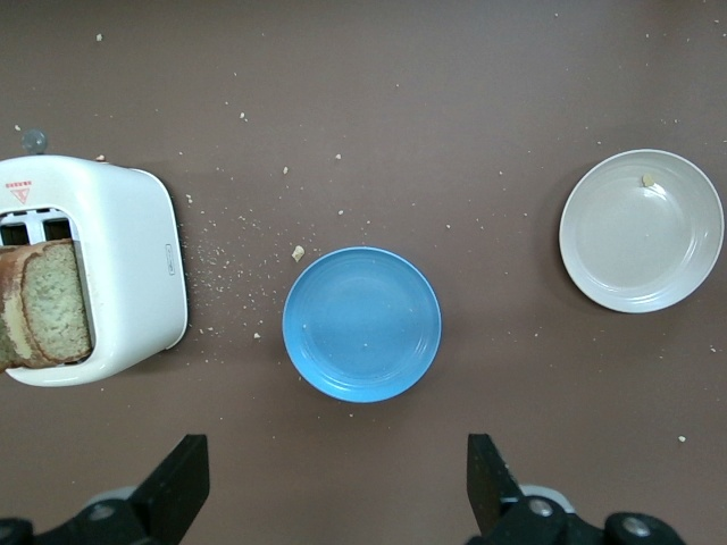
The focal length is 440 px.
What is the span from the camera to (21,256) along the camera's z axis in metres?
0.35

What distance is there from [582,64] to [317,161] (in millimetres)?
343

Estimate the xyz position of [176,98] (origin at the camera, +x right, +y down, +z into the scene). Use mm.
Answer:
(-238, -223, 544)

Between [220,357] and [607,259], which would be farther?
[220,357]

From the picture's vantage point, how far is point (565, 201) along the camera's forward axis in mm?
545

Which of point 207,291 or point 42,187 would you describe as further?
point 207,291

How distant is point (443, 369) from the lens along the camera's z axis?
0.57 meters

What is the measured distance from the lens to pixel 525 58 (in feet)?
1.74

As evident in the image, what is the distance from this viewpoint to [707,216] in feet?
1.72

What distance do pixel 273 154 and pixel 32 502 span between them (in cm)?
58.4

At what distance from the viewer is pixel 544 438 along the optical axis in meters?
0.58

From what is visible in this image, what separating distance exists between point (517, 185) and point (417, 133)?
140mm

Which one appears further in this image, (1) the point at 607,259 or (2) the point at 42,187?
(1) the point at 607,259

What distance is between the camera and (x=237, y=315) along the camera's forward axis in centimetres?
57.3

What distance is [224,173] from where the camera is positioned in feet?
1.81

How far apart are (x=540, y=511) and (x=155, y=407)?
599mm

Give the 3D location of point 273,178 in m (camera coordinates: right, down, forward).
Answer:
(-0.119, -0.124, 0.553)

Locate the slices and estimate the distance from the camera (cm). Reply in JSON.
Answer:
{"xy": [46, 300], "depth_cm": 37.0}
